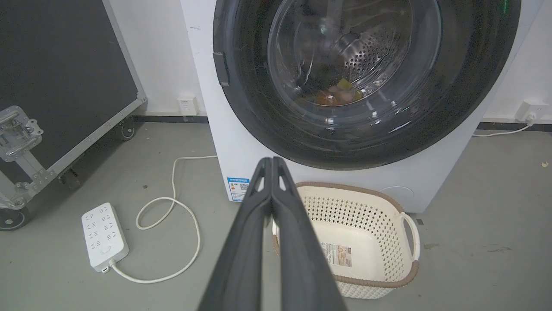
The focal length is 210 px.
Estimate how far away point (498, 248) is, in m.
0.560
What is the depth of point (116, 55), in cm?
95.1
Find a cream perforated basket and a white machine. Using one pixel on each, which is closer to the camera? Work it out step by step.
Cream perforated basket: pixel (357, 216), depth: about 60.8 cm
White machine: pixel (349, 83), depth: about 45.7 cm
Compare the depths: 45.7 < 60.8
Closer to the camera: white machine
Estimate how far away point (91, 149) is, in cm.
107.8
